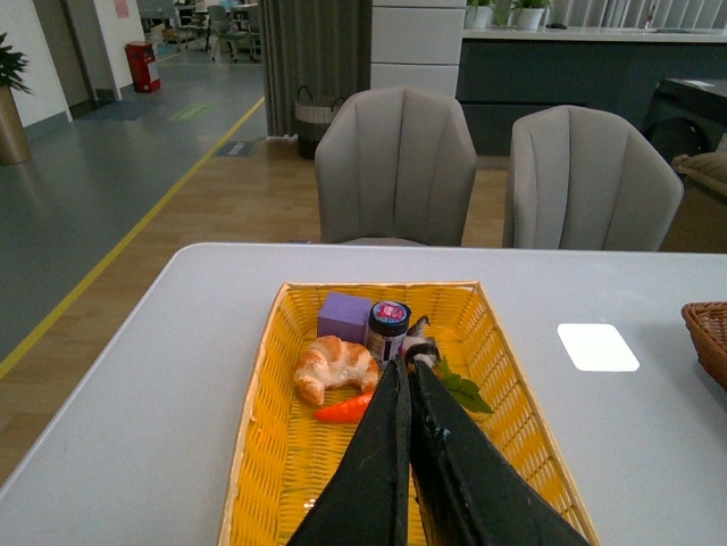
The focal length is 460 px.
Operator: Identify the one closer to the camera: the point at (444, 276) or the flat yellow tray-basket at (274, 456).
Robot: The flat yellow tray-basket at (274, 456).
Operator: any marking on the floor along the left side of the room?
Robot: Yes, a yellow line runs diagonally along the floor where the grey-green part meets the wood-look part.
Operator: Based on this photo, what's the distance between the flat yellow tray-basket at (274, 456) and the point at (544, 122), in cm?
Robot: ~93.8 cm.
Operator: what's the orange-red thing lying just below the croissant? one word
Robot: Carrot
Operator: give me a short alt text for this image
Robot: Robot gripper over a tabletop basket of assorted items
